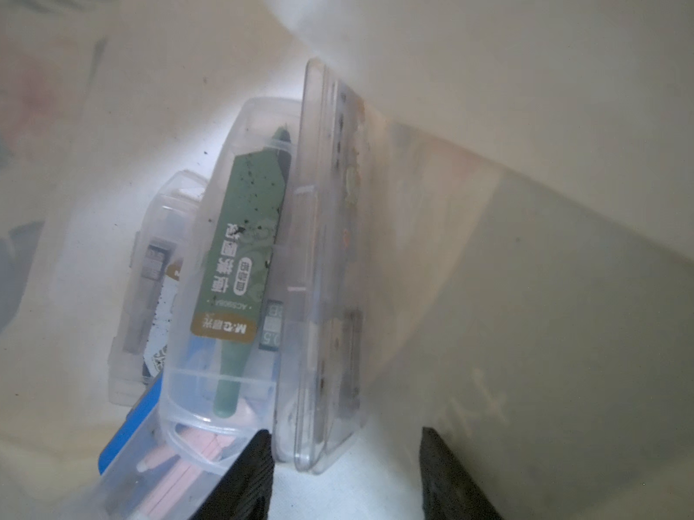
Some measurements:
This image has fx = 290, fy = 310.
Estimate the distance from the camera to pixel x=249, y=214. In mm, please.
102 millimetres
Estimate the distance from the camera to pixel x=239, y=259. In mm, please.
99 millimetres
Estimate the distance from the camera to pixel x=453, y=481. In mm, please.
68 millimetres
